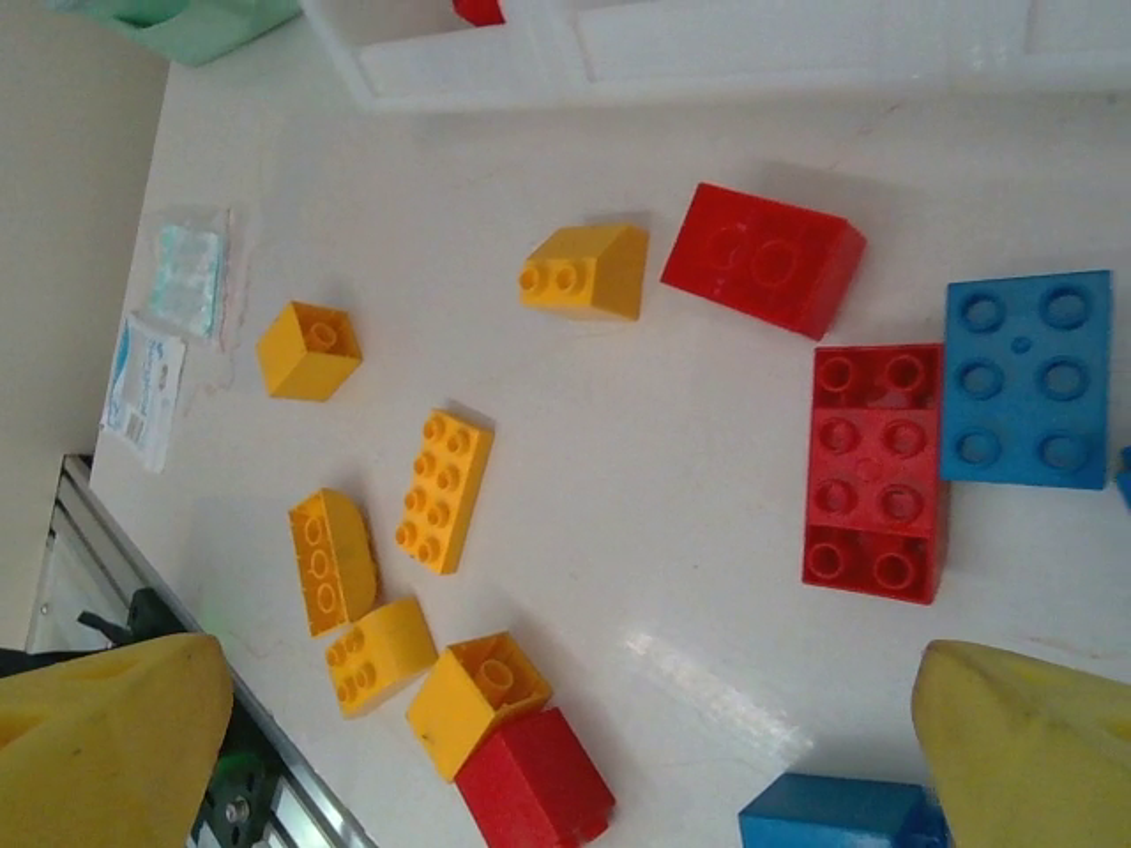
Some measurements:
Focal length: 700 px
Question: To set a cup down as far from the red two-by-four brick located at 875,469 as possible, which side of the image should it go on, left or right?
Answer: left

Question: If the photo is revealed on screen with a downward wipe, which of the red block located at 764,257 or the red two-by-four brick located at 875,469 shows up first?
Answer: the red block

